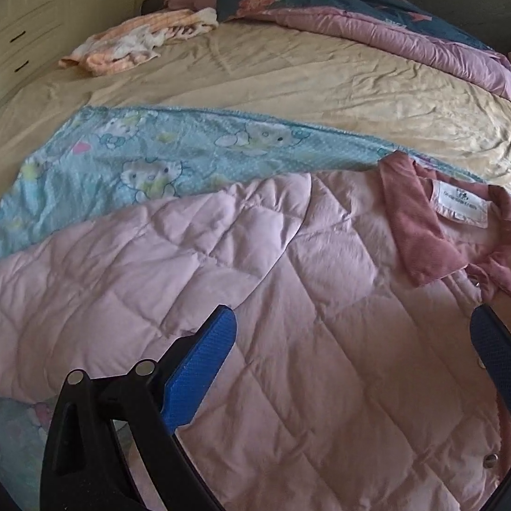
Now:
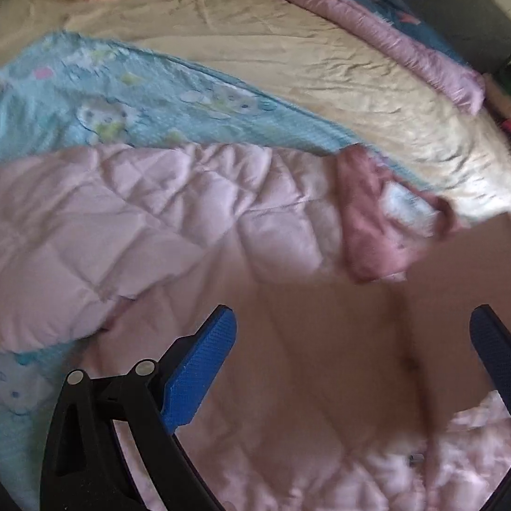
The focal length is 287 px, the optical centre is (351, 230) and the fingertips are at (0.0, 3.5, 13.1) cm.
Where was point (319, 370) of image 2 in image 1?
[386, 378]
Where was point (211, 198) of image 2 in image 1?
[259, 230]
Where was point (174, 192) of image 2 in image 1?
[223, 230]
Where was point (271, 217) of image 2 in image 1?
[320, 238]
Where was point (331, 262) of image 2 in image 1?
[388, 271]
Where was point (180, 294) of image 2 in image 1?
[240, 323]
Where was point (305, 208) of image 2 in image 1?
[354, 223]
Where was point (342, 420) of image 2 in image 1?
[413, 426]
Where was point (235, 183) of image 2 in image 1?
[280, 212]
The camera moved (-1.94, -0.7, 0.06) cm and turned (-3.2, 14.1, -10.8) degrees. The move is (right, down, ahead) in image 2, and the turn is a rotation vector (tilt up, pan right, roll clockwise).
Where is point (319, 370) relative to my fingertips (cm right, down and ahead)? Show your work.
In image 1: (386, 378)
Lens distortion: too large to triangulate
Depth ≈ 20.6 cm
Right of the camera ≈ -2.4 cm
Down from the camera ≈ 11.0 cm
Offset = (right, down, depth) − fingertips = (-2.4, 11.0, 20.6) − (0.0, 3.5, 13.1) = (-2.4, 7.5, 7.5) cm
If I closed now, would that point be between the fingertips? no
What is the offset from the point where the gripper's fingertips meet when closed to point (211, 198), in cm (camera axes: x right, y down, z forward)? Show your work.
In image 1: (259, 230)
Lens distortion: too large to triangulate
Depth ≈ 21.6 cm
Right of the camera ≈ -11.5 cm
Down from the camera ≈ -2.6 cm
Offset = (right, down, depth) − fingertips = (-11.5, -2.6, 21.6) − (0.0, 3.5, 13.1) = (-11.5, -6.1, 8.5) cm
If I closed now, would that point be between the fingertips? no
